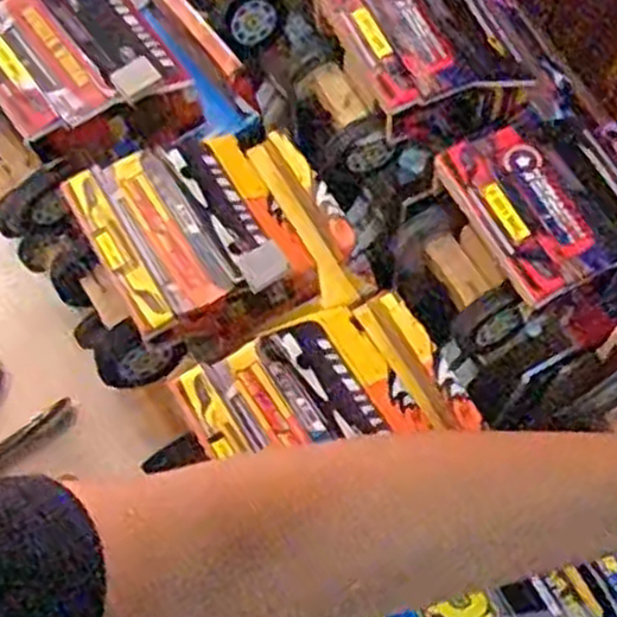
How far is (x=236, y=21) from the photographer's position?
1.942 feet

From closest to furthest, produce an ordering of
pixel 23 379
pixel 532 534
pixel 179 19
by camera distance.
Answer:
pixel 532 534
pixel 179 19
pixel 23 379

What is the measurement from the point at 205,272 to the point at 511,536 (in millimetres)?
222

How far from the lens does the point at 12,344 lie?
2.629 feet

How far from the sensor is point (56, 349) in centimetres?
78.5

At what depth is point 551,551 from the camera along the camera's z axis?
344 millimetres

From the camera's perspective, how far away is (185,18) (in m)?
0.577

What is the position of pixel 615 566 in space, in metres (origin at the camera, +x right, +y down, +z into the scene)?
(0.155, 0.131, 0.447)

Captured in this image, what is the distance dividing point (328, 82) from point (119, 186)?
0.526ft

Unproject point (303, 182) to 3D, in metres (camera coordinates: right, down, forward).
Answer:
(-0.003, -0.075, 0.544)

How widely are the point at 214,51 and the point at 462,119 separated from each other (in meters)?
0.165

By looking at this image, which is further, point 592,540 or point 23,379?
point 23,379

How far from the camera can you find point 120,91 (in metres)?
0.515

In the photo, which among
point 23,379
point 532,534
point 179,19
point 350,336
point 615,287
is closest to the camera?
point 532,534

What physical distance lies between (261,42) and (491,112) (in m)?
0.164

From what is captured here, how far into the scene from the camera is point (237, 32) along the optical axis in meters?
0.598

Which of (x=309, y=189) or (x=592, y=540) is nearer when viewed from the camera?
(x=592, y=540)

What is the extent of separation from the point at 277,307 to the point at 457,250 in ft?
0.355

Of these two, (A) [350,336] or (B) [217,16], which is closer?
(A) [350,336]

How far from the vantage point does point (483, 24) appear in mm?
549

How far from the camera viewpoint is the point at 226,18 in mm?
594

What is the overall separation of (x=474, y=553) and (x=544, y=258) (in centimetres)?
18.6

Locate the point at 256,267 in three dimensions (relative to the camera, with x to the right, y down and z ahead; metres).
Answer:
(-0.027, -0.021, 0.472)
